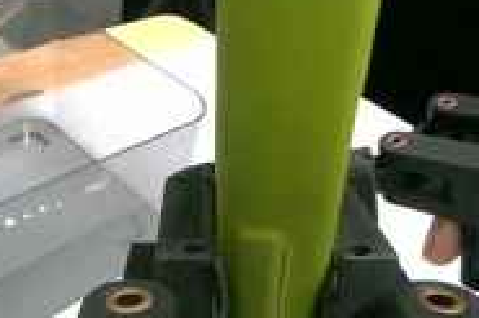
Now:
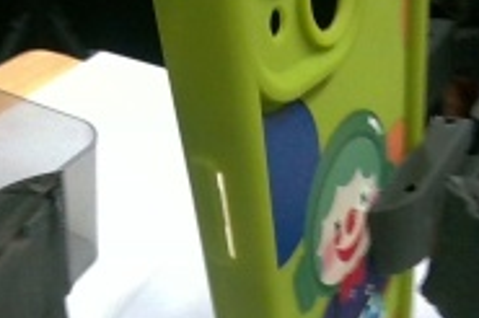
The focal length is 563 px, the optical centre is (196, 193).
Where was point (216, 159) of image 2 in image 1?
moved
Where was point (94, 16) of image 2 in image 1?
out of view
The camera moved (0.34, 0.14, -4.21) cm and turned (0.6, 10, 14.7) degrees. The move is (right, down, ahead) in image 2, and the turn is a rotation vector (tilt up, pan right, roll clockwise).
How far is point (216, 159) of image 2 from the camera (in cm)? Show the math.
In image 1: it moved, so can't triangulate
Estimated depth ≈ 8.9 cm
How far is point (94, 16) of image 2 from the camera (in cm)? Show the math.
In image 1: out of view, so can't triangulate
Estimated depth ≈ 132.2 cm
